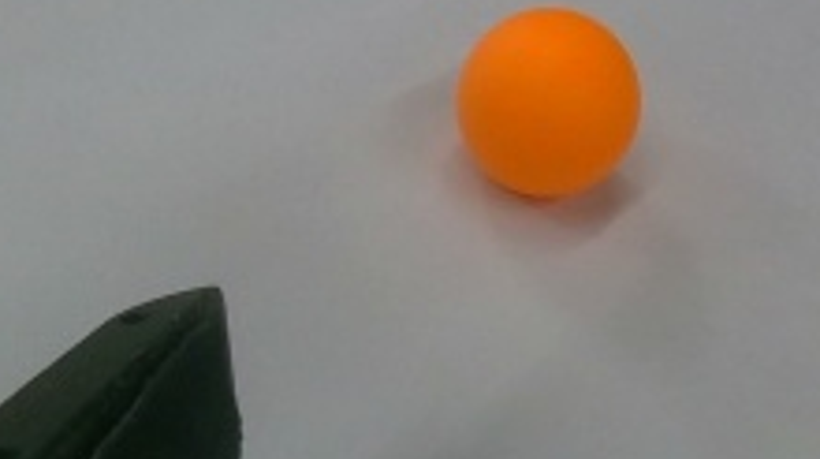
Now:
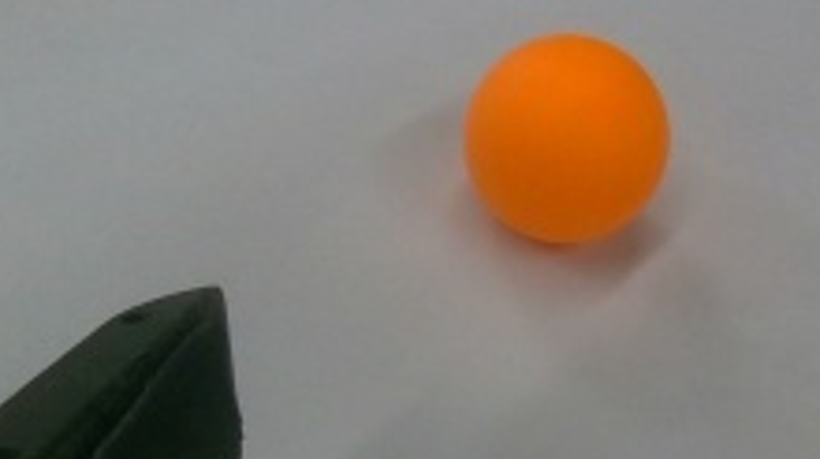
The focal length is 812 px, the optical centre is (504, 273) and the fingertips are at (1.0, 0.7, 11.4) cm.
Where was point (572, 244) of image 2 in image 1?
[556, 197]
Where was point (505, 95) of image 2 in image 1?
[493, 64]
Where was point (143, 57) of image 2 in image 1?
[151, 38]
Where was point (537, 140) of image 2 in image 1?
[523, 101]
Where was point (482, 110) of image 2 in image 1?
[472, 78]
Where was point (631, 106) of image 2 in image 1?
[608, 73]
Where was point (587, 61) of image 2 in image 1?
[567, 33]
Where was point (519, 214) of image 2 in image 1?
[508, 172]
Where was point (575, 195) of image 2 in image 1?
[558, 151]
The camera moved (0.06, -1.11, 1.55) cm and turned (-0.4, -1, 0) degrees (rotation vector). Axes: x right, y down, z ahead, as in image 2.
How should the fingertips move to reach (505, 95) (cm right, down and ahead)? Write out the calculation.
Match in image 1: (493, 64)
Lens distortion: small
With the camera's turn undone = (493, 64) rotated by (0.4, 1, 0) degrees = (507, 58)
Shift in y = 58 − 95 = -37 px
Pixels from centre = 58 − 273 = -215 px
Depth = (focal length × move down − pixels from centre × move ahead) / shift = (812 × (-1.11) − (-215) × 1.55) / (-37) = (-901.32 − (-333.25)) / (-37) = -568.07 / (-37) = 15.4 cm
Right of the camera = (x − centre x) × depth / focal length = (505 − 504) × 15.4 / 812 = 0.0 cm
Down from the camera = (y − centre y) × depth / focal length = (95 − 273) × 15.4 / 812 = -3.4 cm
From the fingertips = (right, down, depth) − fingertips = (0.0, -3.4, 15.4) − (1.0, 0.7, 11.4) = (-1.0, -4.1, 4.0) cm
Would closing now pinch that exact spot? no
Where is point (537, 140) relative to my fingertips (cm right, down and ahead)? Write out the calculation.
Match in image 1: (523, 101)
Lens distortion: small
With the camera's turn undone = (523, 101) rotated by (0.4, 1, 0) degrees = (537, 95)
Shift in y = 95 − 140 = -45 px
Pixels from centre = 95 − 273 = -178 px
Depth = (focal length × move down − pixels from centre × move ahead) / shift = (812 × (-1.11) − (-178) × 1.55) / (-45) = (-901.32 − (-275.9)) / (-45) = -625.42 / (-45) = 13.9 cm
Right of the camera = (x − centre x) × depth / focal length = (537 − 504) × 13.9 / 812 = 0.6 cm
Down from the camera = (y − centre y) × depth / focal length = (140 − 273) × 13.9 / 812 = -2.3 cm
From the fingertips = (right, down, depth) − fingertips = (0.6, -2.3, 13.9) − (1.0, 0.7, 11.4) = (-0.4, -3.0, 2.5) cm
Would closing now pinch that exact spot? no
